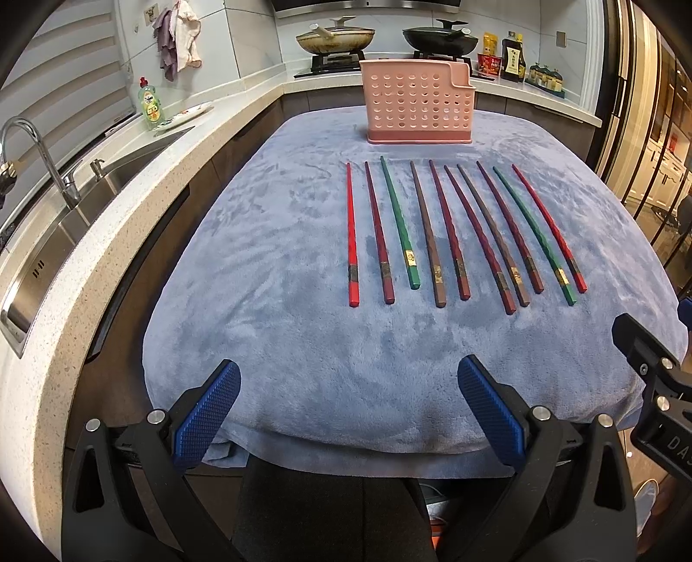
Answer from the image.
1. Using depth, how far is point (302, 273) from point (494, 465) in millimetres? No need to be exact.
Looks like 220 mm.
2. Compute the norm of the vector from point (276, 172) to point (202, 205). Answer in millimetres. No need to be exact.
About 154 mm.
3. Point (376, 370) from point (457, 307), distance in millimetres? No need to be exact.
approx 81 mm
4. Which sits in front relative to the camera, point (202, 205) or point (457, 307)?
The nearer one is point (457, 307).
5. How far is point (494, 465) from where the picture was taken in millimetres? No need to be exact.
Roughly 129 mm.
